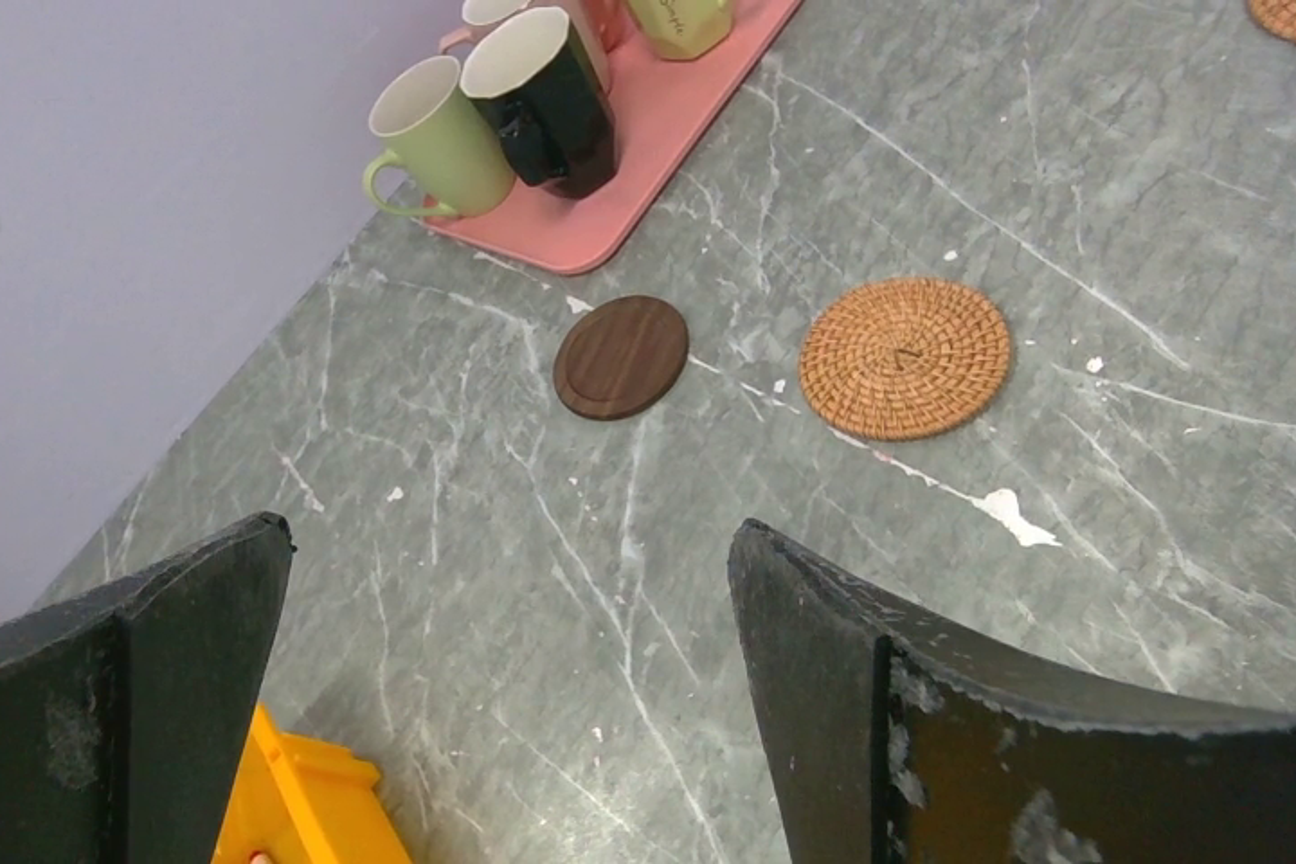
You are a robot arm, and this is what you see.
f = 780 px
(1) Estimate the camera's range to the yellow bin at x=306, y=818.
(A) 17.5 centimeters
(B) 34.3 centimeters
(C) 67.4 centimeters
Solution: B
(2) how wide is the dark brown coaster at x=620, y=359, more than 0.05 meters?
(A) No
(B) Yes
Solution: B
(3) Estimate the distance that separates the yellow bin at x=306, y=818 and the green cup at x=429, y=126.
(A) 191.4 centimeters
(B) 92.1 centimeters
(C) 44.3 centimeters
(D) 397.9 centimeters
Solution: C
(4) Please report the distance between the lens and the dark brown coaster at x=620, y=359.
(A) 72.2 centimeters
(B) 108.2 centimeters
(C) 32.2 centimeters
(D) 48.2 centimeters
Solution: D
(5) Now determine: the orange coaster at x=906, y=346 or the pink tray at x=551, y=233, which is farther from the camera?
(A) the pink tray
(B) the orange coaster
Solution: A
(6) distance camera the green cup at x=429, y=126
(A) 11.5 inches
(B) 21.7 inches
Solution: B
